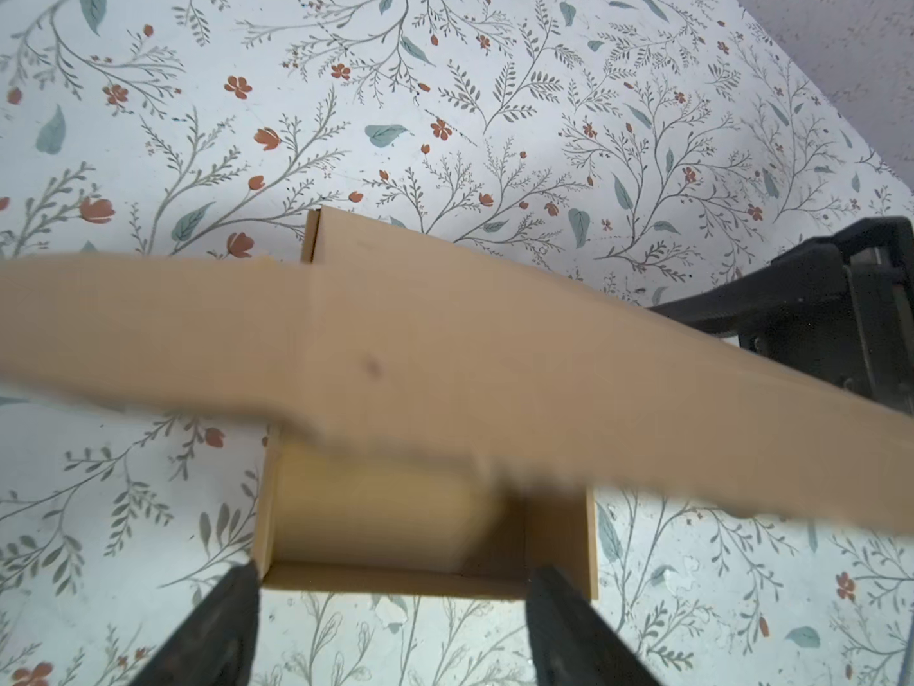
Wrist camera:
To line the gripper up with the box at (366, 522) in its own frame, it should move 1.6 cm to the left and 8.5 cm down.
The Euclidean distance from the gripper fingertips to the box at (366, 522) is 12.6 cm.
